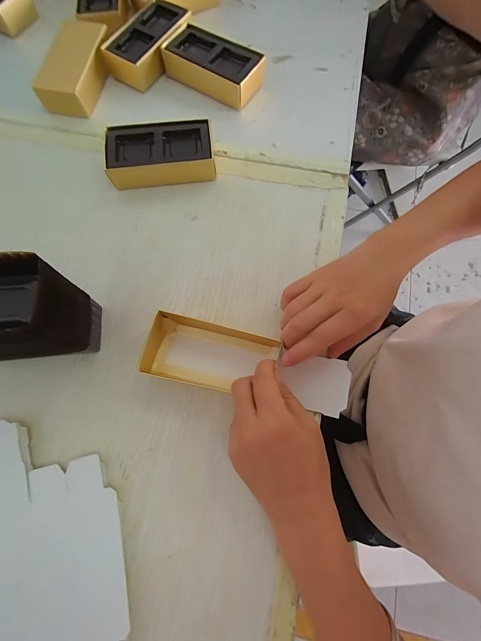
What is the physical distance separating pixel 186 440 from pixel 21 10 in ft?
1.949

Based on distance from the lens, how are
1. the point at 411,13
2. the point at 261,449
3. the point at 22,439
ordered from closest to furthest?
1. the point at 261,449
2. the point at 22,439
3. the point at 411,13

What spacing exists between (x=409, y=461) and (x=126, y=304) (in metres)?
0.299

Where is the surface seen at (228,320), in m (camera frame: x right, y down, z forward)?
(-0.012, 0.000, 0.278)

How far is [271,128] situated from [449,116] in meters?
0.482

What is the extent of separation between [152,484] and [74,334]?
0.468 feet

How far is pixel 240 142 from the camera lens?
0.332 meters

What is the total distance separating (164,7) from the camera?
14.29 inches

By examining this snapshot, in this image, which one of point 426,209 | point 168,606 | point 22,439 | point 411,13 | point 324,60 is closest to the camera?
point 168,606

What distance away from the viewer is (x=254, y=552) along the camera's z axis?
22.4cm

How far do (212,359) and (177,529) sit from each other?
0.142 meters

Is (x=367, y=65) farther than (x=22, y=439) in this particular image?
Yes

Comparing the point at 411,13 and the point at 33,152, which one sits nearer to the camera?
the point at 33,152

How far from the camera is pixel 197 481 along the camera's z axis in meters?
0.237

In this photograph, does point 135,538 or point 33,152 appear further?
point 33,152

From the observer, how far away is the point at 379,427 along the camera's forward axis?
0.294 metres

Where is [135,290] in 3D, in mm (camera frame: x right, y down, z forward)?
(-107, -31, 285)

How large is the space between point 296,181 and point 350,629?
0.382 meters

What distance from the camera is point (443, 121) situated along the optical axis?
1.875 feet

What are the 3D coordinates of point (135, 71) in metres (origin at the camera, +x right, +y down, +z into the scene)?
(-0.128, -0.302, 0.337)

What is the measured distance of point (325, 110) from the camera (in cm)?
34.6

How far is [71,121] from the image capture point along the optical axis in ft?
1.137

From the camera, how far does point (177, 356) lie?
0.875 feet
